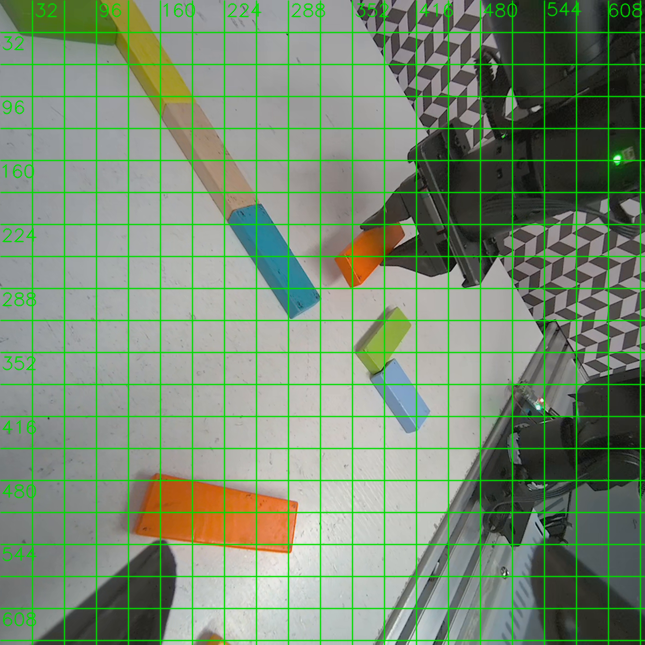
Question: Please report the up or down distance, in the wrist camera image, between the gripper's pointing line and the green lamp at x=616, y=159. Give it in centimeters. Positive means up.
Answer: 8.3

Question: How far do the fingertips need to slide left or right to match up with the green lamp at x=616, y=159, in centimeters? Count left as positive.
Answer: -14.6

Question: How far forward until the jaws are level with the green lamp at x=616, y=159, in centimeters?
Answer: 14.6

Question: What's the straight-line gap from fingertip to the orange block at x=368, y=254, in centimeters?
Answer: 24.9

